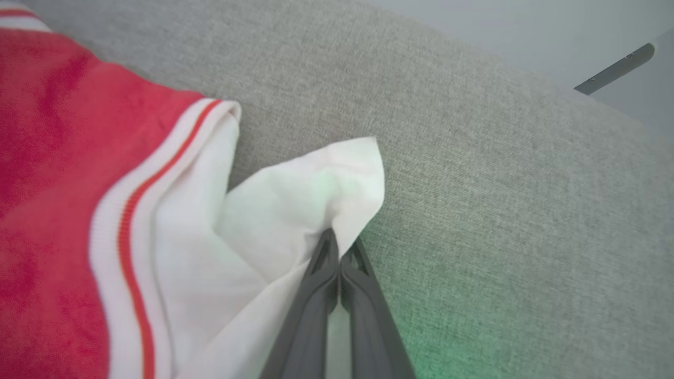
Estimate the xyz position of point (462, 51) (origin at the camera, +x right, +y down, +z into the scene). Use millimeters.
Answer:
(62, -78, 126)

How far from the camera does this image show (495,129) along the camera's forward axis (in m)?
0.117

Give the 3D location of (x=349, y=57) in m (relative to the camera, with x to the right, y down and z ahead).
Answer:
(0.006, -0.070, 0.119)

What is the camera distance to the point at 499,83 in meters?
0.123

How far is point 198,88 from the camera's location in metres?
0.110

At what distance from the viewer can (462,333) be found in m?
0.097

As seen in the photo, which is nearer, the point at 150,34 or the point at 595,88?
the point at 150,34

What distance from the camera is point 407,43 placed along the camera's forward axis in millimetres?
123

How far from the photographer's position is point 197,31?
0.117 m

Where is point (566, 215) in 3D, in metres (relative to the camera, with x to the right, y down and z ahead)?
(0.100, 0.002, 0.111)

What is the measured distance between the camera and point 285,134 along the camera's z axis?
0.108 meters

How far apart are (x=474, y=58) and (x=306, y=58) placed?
0.082 m

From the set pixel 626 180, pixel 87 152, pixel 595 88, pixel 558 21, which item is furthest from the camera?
pixel 595 88

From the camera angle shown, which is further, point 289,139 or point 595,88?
point 595,88

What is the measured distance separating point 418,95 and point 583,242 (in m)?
0.096

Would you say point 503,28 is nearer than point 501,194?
No

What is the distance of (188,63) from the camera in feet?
0.368

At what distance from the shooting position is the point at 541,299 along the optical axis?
10.2 centimetres

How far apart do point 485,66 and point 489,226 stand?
0.080m

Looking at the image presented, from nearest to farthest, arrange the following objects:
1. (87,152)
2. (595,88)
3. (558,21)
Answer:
(87,152) → (558,21) → (595,88)

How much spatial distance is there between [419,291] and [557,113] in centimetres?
11.0

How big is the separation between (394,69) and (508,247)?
92 mm

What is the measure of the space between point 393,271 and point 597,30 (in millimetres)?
336
